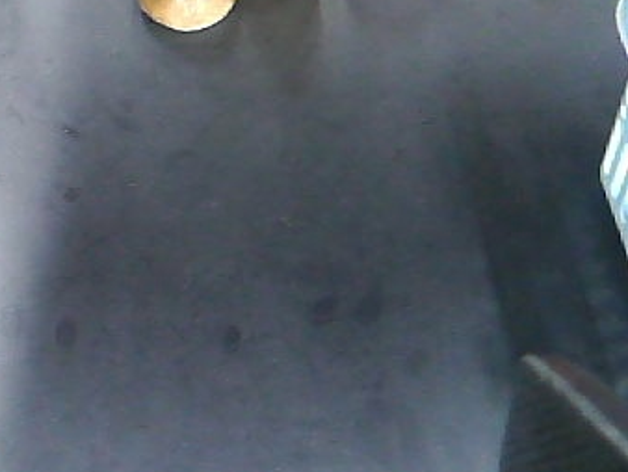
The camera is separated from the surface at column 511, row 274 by 52.0 cm.
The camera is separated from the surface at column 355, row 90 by 59.2 cm.
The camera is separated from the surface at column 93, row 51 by 60.8 cm.
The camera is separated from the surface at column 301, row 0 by 63.4 cm.
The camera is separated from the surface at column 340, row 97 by 58.8 cm.
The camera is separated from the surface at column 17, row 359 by 48.6 cm.
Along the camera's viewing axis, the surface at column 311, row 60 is 60.5 cm out.
